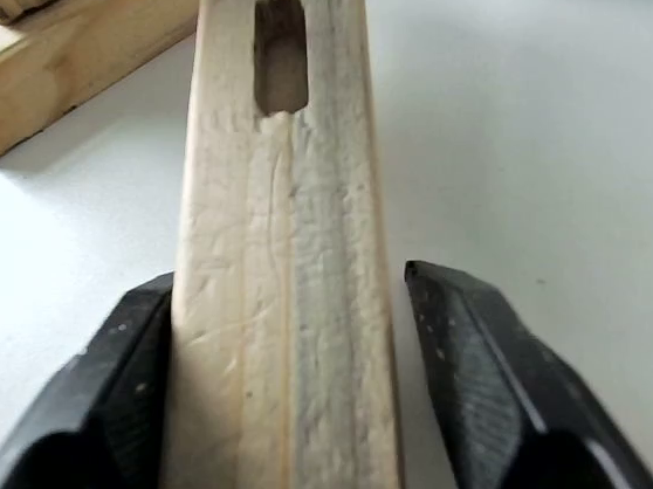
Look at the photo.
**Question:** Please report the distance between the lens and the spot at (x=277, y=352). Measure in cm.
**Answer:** 6.3 centimetres

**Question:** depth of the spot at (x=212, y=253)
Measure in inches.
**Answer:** 2.8 inches

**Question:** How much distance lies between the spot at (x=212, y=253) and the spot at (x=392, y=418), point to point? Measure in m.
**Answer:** 0.045 metres

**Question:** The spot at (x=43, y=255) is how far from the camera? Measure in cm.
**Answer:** 10.6 centimetres

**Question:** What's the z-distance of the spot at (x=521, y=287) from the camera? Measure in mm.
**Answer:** 95 millimetres

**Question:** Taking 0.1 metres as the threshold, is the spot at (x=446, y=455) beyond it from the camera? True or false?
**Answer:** false

